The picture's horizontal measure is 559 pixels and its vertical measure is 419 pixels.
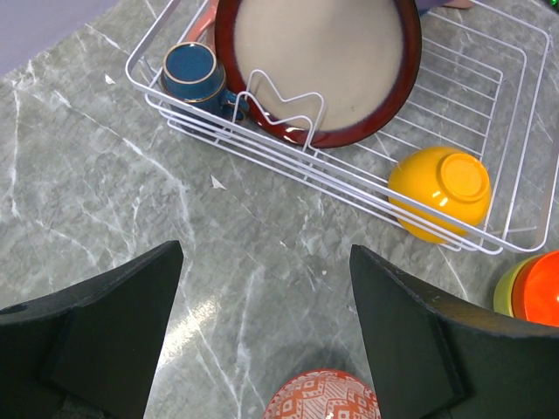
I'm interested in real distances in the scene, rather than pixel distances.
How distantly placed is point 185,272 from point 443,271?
0.29 metres

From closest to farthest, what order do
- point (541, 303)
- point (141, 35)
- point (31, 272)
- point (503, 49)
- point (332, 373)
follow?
point (332, 373) < point (541, 303) < point (31, 272) < point (141, 35) < point (503, 49)

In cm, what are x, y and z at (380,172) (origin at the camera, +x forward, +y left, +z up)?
(42.6, -12.7, 4.9)

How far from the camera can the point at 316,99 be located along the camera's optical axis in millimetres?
365

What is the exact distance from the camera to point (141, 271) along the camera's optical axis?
108 mm

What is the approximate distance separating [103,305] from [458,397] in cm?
8.2

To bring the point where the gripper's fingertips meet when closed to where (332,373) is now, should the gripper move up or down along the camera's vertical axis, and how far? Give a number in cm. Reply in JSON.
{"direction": "down", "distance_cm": 12.7}

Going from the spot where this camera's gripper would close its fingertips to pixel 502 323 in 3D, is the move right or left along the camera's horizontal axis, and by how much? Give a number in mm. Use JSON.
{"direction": "right", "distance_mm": 51}

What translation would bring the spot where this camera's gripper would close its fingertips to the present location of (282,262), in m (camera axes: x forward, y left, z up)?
(0.235, -0.011, -0.039)

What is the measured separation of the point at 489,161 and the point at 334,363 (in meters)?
0.33

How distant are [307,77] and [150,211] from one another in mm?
226

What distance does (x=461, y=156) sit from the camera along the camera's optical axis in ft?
1.14

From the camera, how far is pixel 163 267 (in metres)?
0.13

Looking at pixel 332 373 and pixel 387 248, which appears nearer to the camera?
pixel 332 373

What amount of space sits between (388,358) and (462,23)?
578 mm

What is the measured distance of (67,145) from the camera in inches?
15.77

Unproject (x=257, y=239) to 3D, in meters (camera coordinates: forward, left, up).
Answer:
(0.389, 0.024, -0.032)

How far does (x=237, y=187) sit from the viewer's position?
0.40 metres

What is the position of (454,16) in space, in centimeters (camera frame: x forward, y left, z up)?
(51.1, -26.7, 29.6)

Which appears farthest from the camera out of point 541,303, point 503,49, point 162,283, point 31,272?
point 503,49

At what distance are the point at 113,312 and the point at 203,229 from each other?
29.9cm

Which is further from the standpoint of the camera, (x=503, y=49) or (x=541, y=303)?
(x=503, y=49)

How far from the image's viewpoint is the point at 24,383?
2.44 inches

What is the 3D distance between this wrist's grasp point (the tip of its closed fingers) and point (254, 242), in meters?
0.24

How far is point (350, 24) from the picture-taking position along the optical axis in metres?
0.31

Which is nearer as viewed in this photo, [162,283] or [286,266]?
[162,283]

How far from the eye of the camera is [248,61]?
361mm
